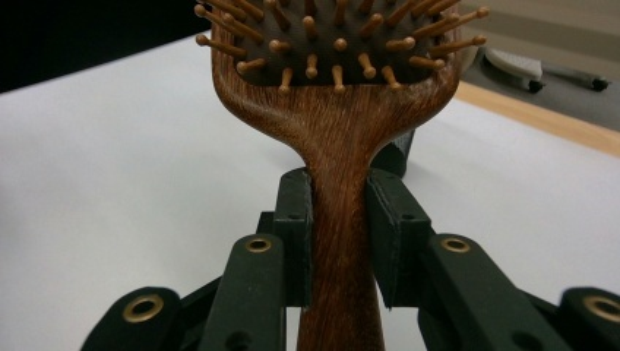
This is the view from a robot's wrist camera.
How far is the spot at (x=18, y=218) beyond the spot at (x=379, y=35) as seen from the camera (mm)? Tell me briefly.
Around 176 mm deeper.
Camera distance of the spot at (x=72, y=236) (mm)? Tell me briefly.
It's roughly 249 mm from the lens.
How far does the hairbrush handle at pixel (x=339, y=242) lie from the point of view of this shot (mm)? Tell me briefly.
It's roughly 84 mm from the lens.
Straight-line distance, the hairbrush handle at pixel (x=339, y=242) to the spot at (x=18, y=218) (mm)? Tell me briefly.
approx 305 mm
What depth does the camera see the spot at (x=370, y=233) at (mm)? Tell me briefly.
Roughly 85 mm.
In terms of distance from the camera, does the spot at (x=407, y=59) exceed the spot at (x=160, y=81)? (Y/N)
N
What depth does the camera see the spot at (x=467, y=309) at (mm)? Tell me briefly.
Around 50 mm.
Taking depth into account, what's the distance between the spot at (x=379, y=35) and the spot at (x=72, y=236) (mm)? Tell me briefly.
Estimated: 276 mm.
